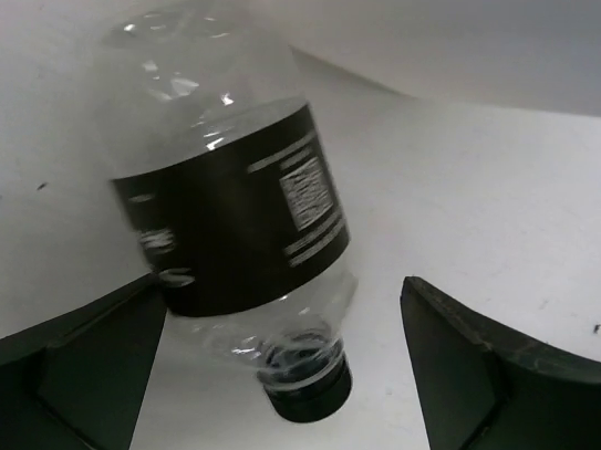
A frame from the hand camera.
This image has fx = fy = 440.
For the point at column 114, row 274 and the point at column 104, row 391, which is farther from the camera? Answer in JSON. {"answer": "point at column 114, row 274"}
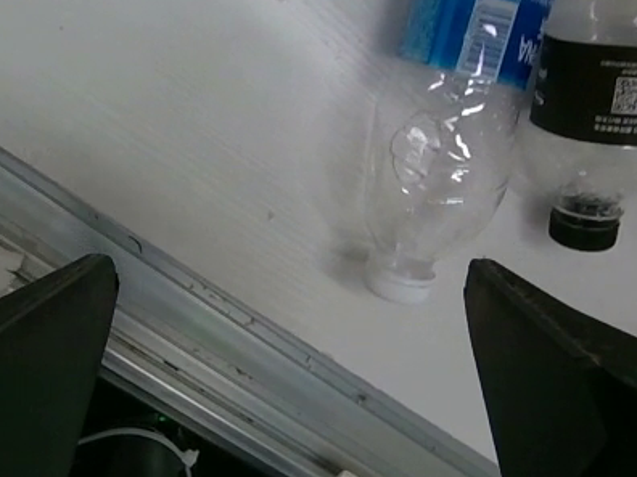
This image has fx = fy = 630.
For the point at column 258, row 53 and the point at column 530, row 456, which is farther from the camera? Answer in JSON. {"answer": "point at column 258, row 53"}
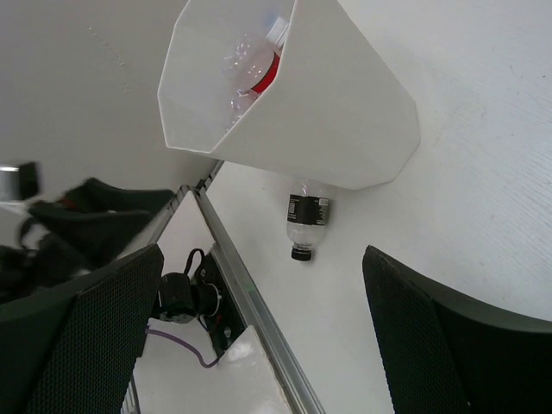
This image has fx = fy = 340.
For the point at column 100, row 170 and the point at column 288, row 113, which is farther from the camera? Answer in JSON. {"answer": "point at column 100, row 170"}
